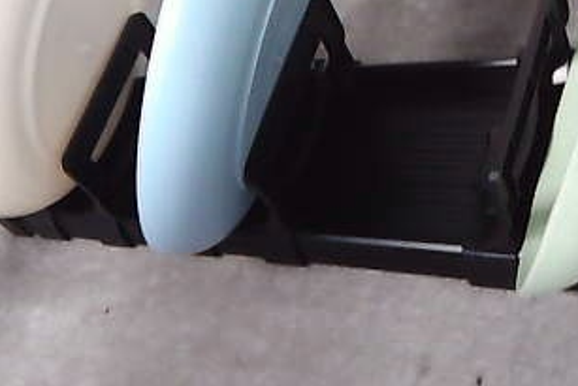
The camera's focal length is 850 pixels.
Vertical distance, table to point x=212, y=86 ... 5.8 inches.
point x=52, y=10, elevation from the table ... 5.3 inches.
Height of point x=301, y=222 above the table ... 0.8 inches.
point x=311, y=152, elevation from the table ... 1.0 inches.
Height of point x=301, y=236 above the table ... 0.8 inches.
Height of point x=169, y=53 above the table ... 6.6 inches.
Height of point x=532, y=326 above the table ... 0.0 inches.
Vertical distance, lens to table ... 13.4 inches.
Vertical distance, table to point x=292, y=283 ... 0.0 inches.
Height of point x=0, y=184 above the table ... 3.9 inches.
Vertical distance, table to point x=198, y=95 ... 5.9 inches.
